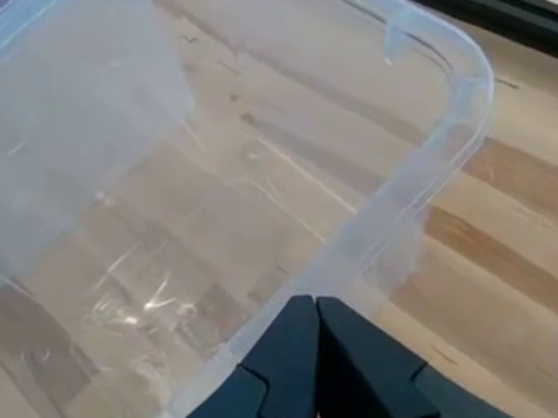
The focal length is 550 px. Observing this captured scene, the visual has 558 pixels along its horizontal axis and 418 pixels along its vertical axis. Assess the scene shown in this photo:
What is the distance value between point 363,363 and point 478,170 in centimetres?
27.7

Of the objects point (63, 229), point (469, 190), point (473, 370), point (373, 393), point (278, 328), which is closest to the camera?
point (373, 393)

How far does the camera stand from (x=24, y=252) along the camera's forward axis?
1.187 feet

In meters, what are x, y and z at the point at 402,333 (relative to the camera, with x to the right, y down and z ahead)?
(0.066, 0.067, 0.293)

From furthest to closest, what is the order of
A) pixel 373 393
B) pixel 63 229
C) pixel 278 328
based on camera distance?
pixel 63 229, pixel 278 328, pixel 373 393

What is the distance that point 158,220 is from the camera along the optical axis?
0.361 m

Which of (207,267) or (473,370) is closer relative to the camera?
(473,370)

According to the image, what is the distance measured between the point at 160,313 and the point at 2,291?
0.393 feet

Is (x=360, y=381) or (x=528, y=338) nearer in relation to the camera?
(x=360, y=381)

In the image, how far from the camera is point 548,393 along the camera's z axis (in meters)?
0.264

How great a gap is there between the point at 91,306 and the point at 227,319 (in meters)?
0.092

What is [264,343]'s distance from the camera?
8.1 centimetres

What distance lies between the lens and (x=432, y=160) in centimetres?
17.5

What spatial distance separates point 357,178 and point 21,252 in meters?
0.226

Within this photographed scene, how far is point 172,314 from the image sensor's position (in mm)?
328

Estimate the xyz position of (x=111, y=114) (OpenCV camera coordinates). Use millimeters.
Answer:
(-104, -58, 339)

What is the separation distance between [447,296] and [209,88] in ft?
0.738

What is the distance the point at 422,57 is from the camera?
0.635ft

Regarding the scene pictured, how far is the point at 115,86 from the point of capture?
12.76 inches

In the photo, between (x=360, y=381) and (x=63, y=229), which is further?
(x=63, y=229)

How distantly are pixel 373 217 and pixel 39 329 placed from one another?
0.260 metres

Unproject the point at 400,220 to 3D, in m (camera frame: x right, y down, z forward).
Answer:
(0.038, 0.004, 0.173)

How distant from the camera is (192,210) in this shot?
0.358 metres
